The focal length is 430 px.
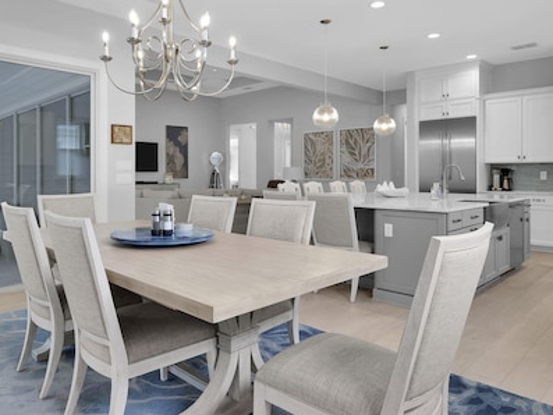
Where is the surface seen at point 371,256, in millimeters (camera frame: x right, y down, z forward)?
(385, 202, 1876)

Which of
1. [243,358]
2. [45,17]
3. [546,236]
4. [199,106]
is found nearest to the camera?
[243,358]

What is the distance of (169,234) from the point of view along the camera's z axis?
227 centimetres

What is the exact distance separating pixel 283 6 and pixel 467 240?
142 inches

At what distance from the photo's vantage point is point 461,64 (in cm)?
666

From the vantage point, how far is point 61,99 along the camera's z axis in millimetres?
4012

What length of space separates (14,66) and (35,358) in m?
2.67

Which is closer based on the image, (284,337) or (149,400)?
(149,400)

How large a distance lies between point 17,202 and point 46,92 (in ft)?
3.63

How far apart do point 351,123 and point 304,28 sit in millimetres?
4015

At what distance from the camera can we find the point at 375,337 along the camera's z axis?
291 cm

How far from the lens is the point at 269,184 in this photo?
28.8ft

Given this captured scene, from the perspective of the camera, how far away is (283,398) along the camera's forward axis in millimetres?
1416

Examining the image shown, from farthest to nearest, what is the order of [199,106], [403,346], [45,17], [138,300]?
[199,106]
[45,17]
[138,300]
[403,346]

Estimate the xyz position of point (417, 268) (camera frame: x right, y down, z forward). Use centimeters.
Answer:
(107, 46, 355)

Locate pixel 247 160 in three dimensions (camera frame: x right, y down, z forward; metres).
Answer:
(-0.73, -1.12, 10.17)

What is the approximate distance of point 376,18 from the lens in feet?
15.3

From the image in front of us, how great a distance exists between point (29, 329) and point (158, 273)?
1.17 meters

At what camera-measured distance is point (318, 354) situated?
1487 mm

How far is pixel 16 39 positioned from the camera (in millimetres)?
3429

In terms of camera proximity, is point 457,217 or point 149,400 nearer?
point 149,400

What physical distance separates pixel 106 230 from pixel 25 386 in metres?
0.95

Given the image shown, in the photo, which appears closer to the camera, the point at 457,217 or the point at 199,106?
the point at 457,217
